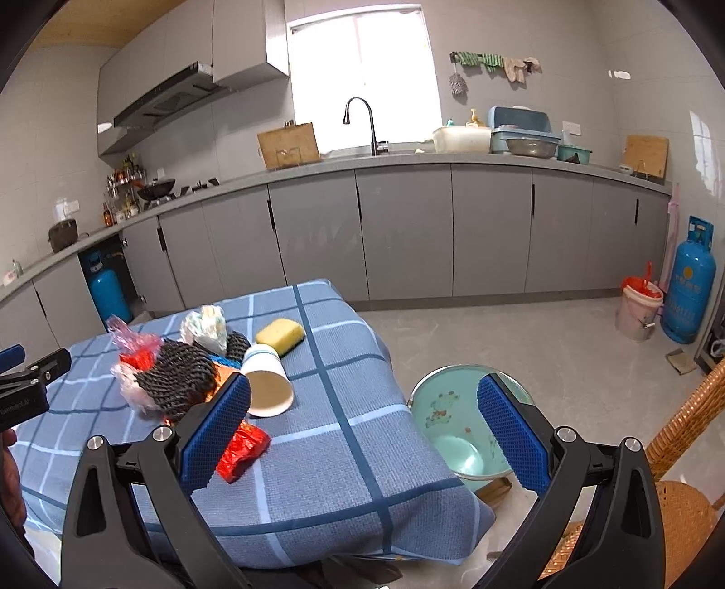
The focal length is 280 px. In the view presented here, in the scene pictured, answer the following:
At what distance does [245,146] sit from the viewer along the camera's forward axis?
1611mm

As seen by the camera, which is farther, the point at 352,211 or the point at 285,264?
the point at 285,264

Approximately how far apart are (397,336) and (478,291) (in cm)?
47.8

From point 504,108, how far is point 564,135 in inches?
14.77

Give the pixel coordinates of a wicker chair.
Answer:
(680, 453)

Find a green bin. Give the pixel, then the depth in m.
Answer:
[462, 431], 0.522 m

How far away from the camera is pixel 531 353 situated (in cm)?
100.5

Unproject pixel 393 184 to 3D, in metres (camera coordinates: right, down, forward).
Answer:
(0.131, -0.493, 1.143)

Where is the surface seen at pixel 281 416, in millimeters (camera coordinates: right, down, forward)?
(-97, 141, 303)

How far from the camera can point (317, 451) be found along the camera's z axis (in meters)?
0.253

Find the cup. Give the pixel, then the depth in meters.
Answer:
(268,385), 0.297 meters

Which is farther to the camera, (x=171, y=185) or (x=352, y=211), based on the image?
(x=171, y=185)

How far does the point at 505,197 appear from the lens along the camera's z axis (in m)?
1.096

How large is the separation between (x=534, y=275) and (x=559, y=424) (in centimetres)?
80.9

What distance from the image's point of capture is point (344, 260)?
4.388ft

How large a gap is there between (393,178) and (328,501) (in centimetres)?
117.4

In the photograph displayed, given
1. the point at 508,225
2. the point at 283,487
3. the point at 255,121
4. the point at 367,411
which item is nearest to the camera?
the point at 283,487

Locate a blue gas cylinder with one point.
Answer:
[689,281]

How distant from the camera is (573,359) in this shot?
35.78 inches

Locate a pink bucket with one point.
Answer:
(639,313)

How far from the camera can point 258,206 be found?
1251mm

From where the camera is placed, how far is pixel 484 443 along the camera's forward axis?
0.490m

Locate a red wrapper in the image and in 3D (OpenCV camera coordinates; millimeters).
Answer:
(240, 453), at (-122, 156, 230)
